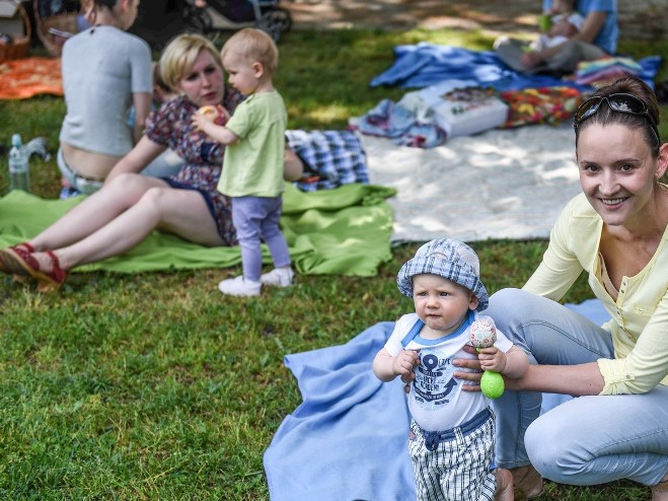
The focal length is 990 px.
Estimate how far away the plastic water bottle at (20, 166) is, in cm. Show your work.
Endpoints: (17, 133), (18, 189)
Physical span ≈ 33.0 cm
Span in pixels = √((18 − 17)² + (189 − 133)²) = 56 px
Depth = focal length × physical span ÷ span in pixels = 990 × 33.0 ÷ 56 = 583.4 cm
